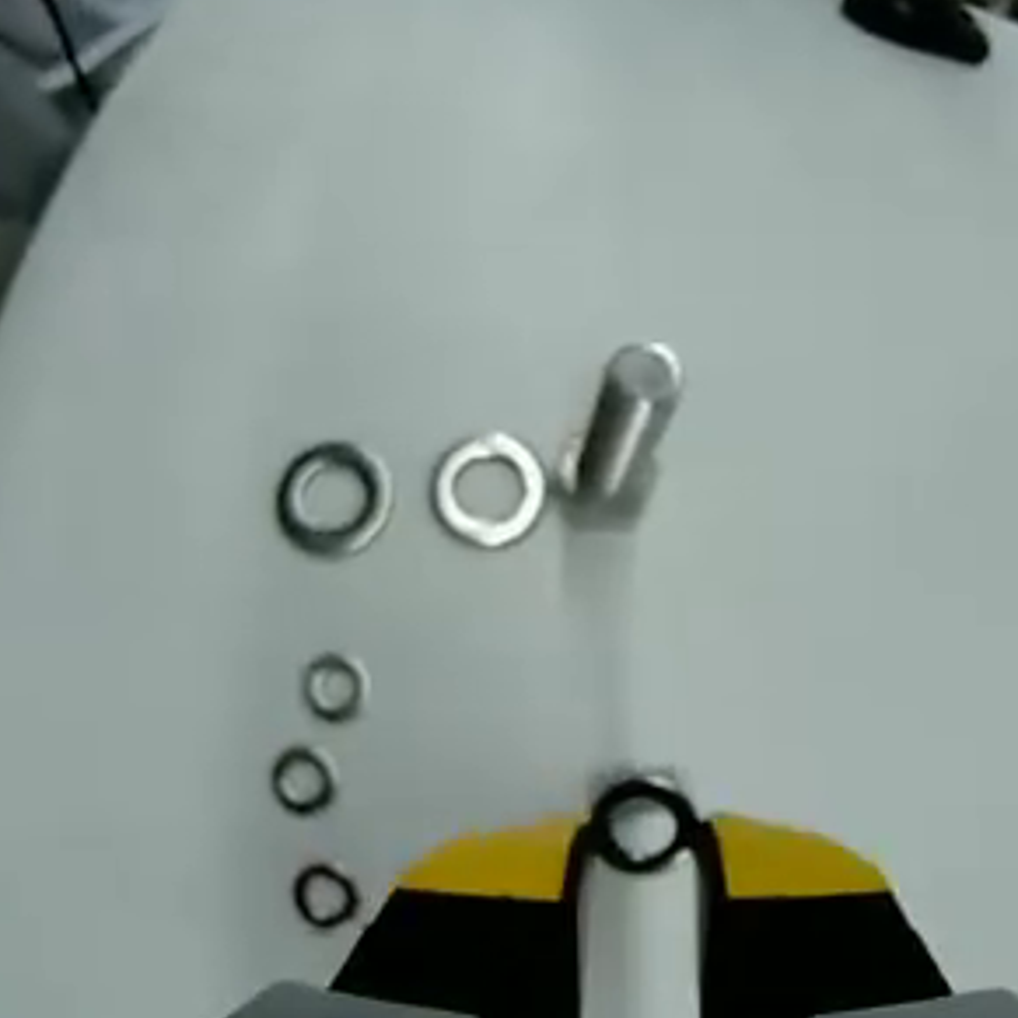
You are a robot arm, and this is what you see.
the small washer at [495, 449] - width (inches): 1.3
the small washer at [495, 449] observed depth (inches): 9.0
